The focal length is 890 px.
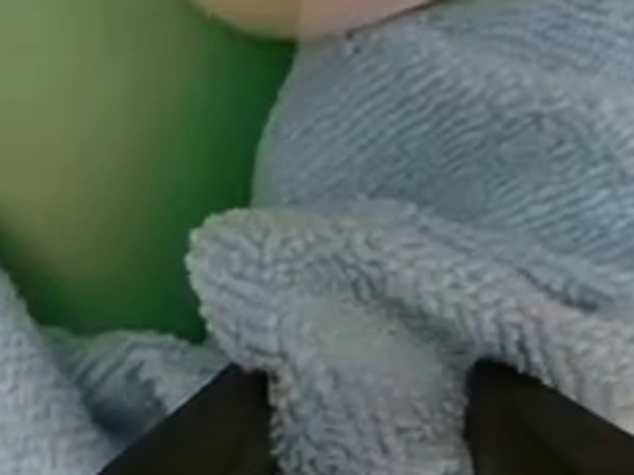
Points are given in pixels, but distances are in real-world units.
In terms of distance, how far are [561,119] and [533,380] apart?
0.038 m

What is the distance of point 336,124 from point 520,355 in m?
0.043

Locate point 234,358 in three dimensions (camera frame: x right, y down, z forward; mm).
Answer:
(-10, 14, 103)

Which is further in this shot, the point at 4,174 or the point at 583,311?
the point at 4,174

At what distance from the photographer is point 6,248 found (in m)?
0.135

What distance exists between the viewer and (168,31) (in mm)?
136

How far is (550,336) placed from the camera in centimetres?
10.2

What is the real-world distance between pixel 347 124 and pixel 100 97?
3.9cm

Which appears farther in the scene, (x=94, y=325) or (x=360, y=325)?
(x=94, y=325)

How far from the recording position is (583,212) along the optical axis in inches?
4.57

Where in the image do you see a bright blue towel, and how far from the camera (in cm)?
(531,270), 10.9 cm

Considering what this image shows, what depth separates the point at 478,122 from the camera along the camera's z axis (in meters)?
0.121

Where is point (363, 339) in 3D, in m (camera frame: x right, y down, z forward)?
(0.005, 0.012, 0.104)

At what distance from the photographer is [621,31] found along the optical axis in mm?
134

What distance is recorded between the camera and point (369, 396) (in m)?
0.102

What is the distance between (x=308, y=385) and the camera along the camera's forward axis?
101 mm

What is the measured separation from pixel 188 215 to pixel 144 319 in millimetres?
18
